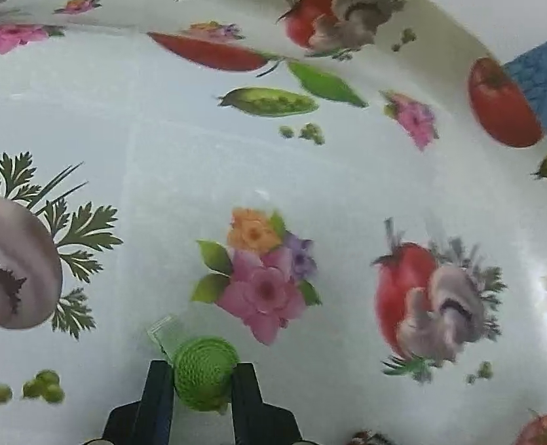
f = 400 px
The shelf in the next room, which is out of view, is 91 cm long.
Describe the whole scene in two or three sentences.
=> A pale surface covering printed with flowers, vegetables and mushrooms fills most of the view. At the bottom, dark gripper fingers are on either side of a round, bright green object with a ridged texture. A patch of blue shows in the upper right corner.
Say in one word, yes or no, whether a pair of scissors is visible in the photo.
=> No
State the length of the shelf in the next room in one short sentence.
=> The shelf in the next room is 91 cm long.
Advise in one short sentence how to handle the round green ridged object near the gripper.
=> Grip it gently around its ridged sides and keep the hold steady so it doesn't slip.
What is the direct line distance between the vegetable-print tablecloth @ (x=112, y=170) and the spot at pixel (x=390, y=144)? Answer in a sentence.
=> The 3D distance between the vegetable-print tablecloth @ (x=112, y=170) and the spot at pixel (x=390, y=144) comes to 161 millimetres.
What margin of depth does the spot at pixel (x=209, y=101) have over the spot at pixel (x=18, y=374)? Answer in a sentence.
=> How much farther the spot at pixel (x=209, y=101) is than the spot at pixel (x=18, y=374) from the camera: 74 millimetres.
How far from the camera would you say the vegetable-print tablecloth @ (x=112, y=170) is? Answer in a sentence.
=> Along the camera's viewing axis, the vegetable-print tablecloth @ (x=112, y=170) is 147 millimetres out.
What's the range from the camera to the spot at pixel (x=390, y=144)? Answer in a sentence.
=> The spot at pixel (x=390, y=144) is at a depth of 235 millimetres.
